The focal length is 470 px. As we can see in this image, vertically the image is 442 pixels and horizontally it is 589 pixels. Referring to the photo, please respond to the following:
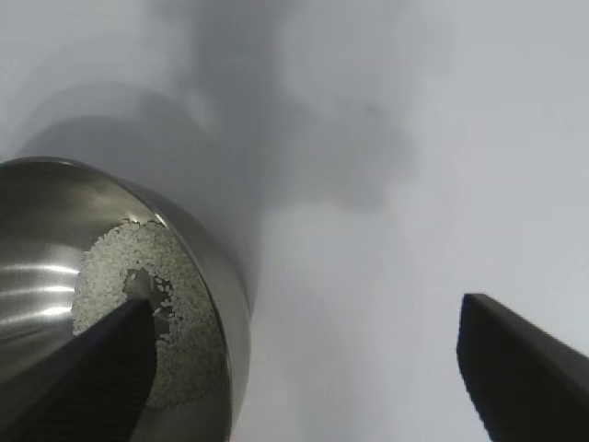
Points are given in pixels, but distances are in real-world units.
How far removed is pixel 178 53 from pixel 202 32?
23 millimetres

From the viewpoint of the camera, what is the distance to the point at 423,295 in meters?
0.297

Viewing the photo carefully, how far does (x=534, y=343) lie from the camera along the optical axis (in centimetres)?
9.3

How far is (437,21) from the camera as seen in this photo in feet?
0.980

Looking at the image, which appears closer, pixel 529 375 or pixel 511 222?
pixel 529 375

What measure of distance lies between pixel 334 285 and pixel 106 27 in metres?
0.256

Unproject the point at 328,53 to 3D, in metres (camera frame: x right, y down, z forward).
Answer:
(0.020, -0.104, 0.315)

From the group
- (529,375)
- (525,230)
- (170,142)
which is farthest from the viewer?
(170,142)

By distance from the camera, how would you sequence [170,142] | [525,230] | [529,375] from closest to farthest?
[529,375]
[525,230]
[170,142]

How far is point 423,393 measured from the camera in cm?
29.6

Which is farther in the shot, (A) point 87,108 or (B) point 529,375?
(A) point 87,108

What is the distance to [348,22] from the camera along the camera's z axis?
0.312 metres

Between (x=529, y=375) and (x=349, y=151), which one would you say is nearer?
(x=529, y=375)

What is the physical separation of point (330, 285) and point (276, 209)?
6.3 cm

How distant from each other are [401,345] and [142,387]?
21.7 centimetres

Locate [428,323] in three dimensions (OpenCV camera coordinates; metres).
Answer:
(0.082, 0.071, 0.296)

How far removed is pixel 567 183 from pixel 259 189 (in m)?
0.190

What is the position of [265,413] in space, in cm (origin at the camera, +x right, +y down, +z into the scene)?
(-2.2, 13.7, 32.0)

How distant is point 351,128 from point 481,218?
0.099 m

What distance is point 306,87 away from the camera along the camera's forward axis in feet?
1.044

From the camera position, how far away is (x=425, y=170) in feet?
0.979

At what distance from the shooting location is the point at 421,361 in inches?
11.67

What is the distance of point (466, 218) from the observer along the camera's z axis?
292 mm
